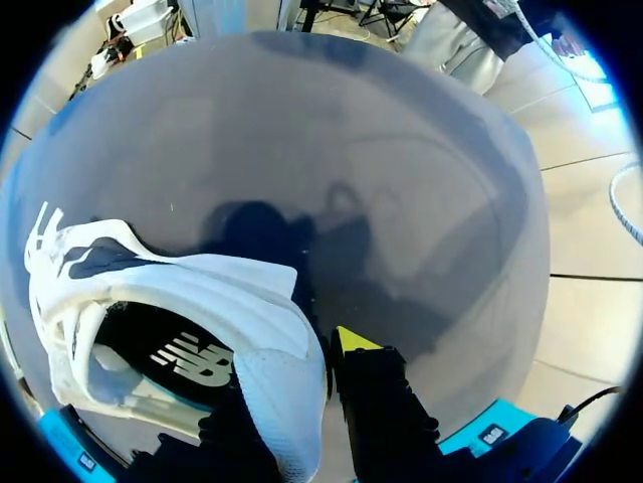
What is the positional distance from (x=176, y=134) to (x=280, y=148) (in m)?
0.102

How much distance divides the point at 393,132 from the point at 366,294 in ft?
0.531

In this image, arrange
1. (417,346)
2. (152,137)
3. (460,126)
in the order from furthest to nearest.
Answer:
(460,126)
(417,346)
(152,137)

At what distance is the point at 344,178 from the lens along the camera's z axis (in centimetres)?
17.3

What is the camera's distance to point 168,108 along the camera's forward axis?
0.445 ft

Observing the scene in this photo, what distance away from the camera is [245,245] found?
154mm

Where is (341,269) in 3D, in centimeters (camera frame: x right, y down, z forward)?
(1.7, 1.8, 17.0)

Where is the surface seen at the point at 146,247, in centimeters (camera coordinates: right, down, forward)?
(-14.5, 0.0, 13.4)

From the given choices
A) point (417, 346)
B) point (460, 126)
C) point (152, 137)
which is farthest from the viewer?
point (460, 126)

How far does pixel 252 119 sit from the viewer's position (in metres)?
0.156

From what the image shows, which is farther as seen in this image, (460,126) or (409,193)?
(460,126)

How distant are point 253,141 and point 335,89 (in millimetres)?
103

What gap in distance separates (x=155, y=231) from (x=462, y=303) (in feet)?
1.053

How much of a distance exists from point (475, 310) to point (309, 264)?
0.733 ft

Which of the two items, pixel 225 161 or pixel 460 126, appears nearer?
pixel 225 161

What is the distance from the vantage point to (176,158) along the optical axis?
0.141 metres

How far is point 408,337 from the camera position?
7.27 inches

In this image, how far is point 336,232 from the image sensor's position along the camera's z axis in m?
0.170

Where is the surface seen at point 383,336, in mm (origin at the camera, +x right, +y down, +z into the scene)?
(59, 83, 178)

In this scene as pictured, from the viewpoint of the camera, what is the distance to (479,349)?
0.707 ft

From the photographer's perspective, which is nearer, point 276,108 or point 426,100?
point 276,108

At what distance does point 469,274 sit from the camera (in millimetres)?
206

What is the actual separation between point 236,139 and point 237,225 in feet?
0.245
